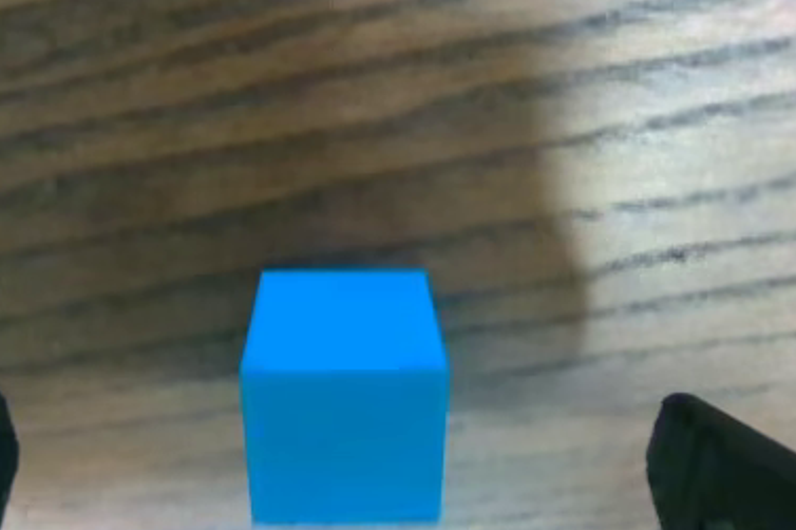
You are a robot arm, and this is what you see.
Does the small blue cube lie closer than 3 centimetres to the tips of the claw?
yes
